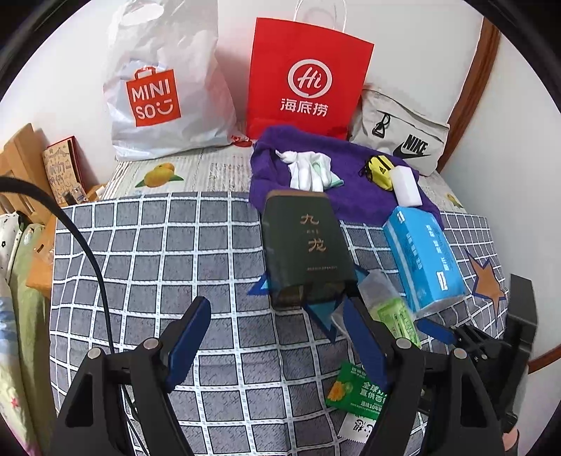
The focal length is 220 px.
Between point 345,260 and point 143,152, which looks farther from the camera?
point 143,152

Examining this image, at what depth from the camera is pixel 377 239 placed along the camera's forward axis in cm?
31.2

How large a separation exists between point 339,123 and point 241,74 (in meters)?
0.264

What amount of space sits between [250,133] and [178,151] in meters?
0.162

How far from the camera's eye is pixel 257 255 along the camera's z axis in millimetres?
257

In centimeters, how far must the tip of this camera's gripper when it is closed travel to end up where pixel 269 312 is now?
9.6

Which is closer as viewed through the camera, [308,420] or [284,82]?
[308,420]

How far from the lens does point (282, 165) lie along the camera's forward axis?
1.204ft

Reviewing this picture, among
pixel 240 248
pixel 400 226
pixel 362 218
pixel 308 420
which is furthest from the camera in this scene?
pixel 362 218

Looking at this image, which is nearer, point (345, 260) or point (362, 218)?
point (345, 260)

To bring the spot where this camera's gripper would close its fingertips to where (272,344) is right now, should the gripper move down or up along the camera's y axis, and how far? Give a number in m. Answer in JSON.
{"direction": "down", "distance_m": 0.065}

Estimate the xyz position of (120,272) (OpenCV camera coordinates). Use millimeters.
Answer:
(-193, 35, 213)

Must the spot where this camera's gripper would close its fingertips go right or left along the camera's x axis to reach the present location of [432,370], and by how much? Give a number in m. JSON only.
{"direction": "right", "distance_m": 0.060}

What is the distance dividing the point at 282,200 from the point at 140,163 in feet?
1.007

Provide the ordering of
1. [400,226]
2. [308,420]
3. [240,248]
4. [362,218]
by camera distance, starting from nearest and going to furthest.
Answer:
[308,420] < [240,248] < [400,226] < [362,218]

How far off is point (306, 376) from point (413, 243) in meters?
0.216

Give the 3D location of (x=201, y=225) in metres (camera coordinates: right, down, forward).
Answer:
(-0.098, -0.024, 0.266)

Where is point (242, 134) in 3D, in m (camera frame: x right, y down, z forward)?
(-0.075, -0.238, 0.420)

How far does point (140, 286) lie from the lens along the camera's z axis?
21.2 centimetres

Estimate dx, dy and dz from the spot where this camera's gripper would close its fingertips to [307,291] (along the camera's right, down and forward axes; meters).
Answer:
(0.029, 0.010, 0.068)

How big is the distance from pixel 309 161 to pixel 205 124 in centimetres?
19.1

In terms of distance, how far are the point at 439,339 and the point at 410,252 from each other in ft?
0.416

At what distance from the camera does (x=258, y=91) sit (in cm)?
34.0

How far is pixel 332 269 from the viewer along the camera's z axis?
0.643 feet

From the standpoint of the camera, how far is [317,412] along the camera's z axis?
162 millimetres

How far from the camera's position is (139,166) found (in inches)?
13.02

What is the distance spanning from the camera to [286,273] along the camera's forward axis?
18.8 centimetres
